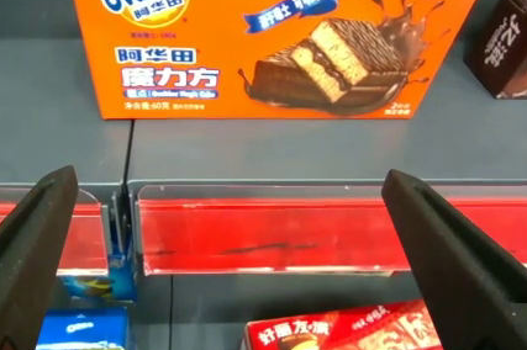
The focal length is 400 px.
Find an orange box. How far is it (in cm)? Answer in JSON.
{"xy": [219, 44], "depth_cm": 19.4}
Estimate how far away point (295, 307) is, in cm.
57.8
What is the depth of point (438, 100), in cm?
24.2
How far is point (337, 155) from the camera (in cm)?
21.1
